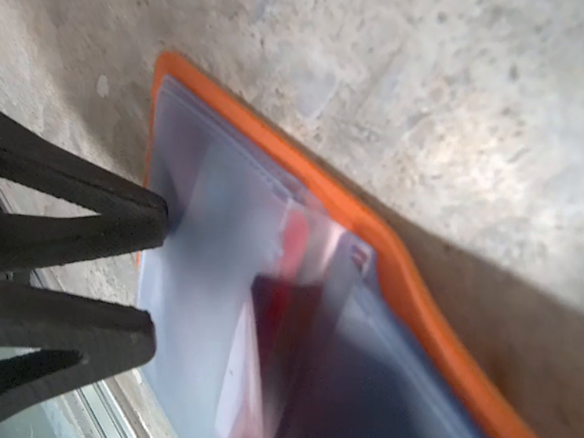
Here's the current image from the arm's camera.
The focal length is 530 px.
### please estimate depth for the spot at pixel (517,50)
(Unit: inches)
2.8

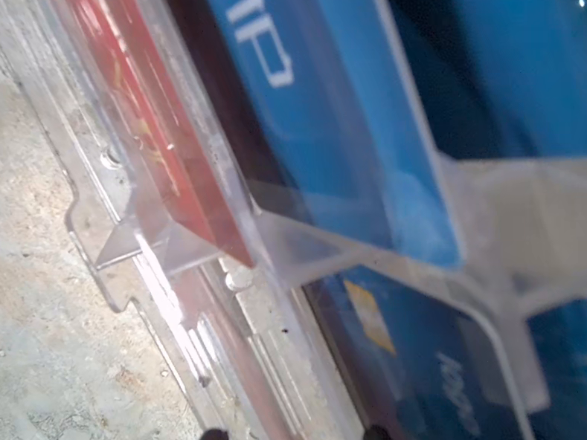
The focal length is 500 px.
### please estimate depth for the spot at pixel (65,176)
(Unit: inches)
5.7

